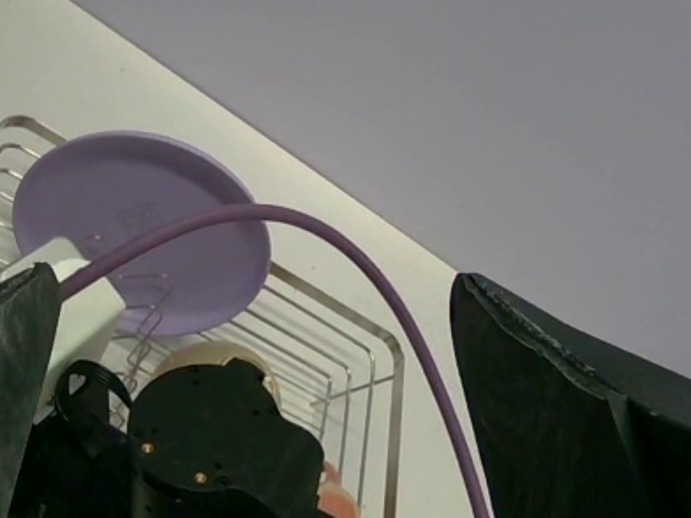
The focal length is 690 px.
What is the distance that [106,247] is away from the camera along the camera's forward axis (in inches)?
21.10

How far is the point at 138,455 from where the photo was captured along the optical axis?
0.233m

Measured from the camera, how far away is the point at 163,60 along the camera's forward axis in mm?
791

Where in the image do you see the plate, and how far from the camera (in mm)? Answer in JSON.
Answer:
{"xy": [141, 215], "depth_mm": 525}

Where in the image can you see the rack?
(374, 339)

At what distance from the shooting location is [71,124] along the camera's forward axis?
66.5 centimetres

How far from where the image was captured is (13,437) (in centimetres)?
12.3

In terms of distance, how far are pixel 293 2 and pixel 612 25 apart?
324 millimetres

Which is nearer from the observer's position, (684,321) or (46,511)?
(46,511)

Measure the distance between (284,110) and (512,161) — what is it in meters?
0.279

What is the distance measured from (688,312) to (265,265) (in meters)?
0.703

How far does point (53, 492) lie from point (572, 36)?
63.5 cm

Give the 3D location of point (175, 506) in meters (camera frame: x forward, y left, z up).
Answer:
(0.232, 0.057, -0.082)

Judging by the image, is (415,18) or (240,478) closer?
(240,478)

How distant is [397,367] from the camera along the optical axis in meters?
0.721

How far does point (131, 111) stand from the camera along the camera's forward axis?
0.725 metres

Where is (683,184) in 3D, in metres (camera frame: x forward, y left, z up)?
(0.831, -0.389, 0.089)

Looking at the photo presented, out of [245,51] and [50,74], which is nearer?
[50,74]

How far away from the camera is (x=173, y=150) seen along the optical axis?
18.77 inches
